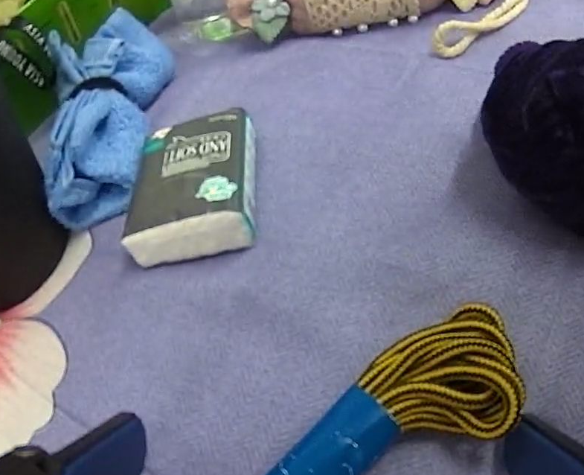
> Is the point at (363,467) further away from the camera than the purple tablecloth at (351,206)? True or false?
False
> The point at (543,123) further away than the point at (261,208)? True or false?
False
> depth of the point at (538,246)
Roughly 6.8 in
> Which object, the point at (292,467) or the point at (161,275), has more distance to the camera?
The point at (161,275)
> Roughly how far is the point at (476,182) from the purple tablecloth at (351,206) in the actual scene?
Roughly 1.9 in
